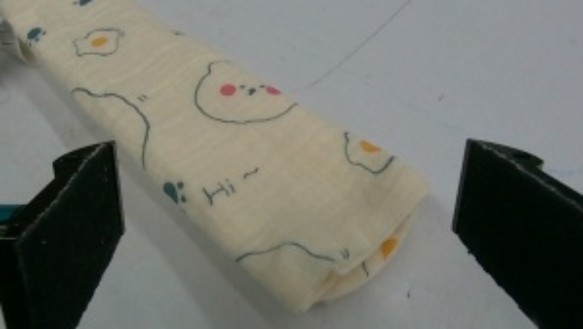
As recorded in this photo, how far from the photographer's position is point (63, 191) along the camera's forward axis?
0.07 m

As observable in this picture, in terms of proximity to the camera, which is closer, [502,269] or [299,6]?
[502,269]

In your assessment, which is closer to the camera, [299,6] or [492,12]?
[492,12]

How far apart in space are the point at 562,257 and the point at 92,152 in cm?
9.0

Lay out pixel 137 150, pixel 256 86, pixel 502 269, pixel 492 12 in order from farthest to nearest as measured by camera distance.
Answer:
pixel 492 12, pixel 256 86, pixel 137 150, pixel 502 269

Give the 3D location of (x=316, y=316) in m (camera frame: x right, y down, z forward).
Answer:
(0.009, 0.056, 0.162)

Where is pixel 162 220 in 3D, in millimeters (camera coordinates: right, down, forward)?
(-59, 26, 190)

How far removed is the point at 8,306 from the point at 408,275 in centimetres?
13.8

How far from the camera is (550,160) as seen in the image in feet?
0.62

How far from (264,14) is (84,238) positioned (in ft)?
0.72

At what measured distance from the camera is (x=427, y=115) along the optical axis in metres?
0.21

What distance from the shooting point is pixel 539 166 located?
3.47 inches

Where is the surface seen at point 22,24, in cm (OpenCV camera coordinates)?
(-16.8, -8.8, 24.3)

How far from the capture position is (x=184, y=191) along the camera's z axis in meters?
0.17

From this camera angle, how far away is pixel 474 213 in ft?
0.32

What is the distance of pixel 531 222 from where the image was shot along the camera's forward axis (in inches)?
3.25

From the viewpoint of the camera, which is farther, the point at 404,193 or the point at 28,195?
the point at 28,195

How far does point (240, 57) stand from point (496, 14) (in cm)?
14.4

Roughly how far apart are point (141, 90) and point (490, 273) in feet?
0.56

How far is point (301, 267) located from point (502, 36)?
176 mm

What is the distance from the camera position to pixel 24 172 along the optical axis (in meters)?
0.21

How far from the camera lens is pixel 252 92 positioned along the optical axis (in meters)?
0.20

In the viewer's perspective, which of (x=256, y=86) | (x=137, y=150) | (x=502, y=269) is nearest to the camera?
(x=502, y=269)
